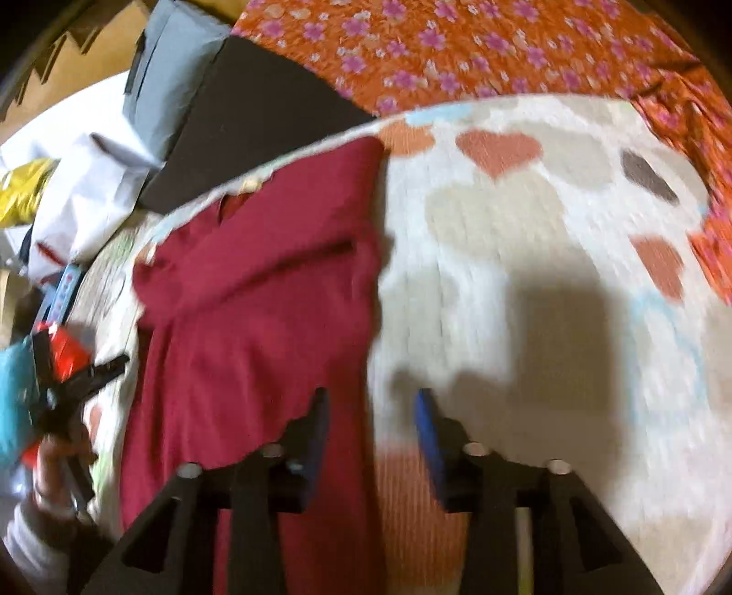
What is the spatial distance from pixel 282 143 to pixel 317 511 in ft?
1.637

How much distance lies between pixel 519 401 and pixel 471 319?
6.1cm

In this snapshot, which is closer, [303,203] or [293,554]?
[293,554]

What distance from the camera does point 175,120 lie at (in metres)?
0.341

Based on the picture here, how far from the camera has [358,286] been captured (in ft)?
0.675

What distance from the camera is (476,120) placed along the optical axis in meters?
0.255

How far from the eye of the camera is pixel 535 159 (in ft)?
0.676

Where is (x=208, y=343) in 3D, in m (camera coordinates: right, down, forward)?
(-0.156, 0.023, 0.244)

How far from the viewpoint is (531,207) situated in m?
0.188

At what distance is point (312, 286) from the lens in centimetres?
22.5

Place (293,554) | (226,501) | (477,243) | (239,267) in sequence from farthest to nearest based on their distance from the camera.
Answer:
(239,267) > (477,243) > (293,554) > (226,501)

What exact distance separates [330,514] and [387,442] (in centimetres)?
6.0

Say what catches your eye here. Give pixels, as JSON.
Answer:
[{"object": "orange flowered cloth", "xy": [457, 51]}]

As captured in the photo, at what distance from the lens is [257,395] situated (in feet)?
0.632

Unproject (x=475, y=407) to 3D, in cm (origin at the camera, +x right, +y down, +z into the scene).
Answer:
(6.4, 5.1, 15.2)

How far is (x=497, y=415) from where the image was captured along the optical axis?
14.4cm

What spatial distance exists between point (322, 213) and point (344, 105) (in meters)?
0.261

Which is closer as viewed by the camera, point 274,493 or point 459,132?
point 274,493
